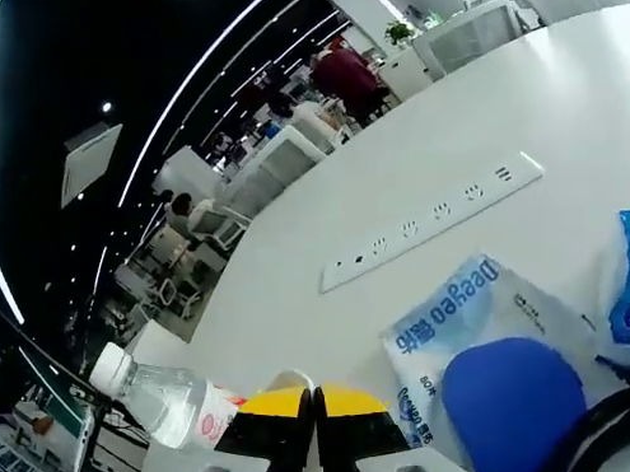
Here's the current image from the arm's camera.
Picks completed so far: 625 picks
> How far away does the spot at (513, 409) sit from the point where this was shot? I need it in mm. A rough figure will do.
About 100 millimetres.
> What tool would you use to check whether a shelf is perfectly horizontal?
A spirit level
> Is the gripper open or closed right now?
The gripper looks closed, with its two fingers nearly touching.
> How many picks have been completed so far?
So far, 625 picks have been completed.
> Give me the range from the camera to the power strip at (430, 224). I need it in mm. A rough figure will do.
Roughly 311 millimetres from the viewpoint.
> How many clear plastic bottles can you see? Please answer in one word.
One
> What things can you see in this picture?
I can see a white table with built-in sockets, a packet with blue lettering, a smooth blue rounded object, a clear bottle, yellow-and-black gripper fingers, and people and chairs in an office.
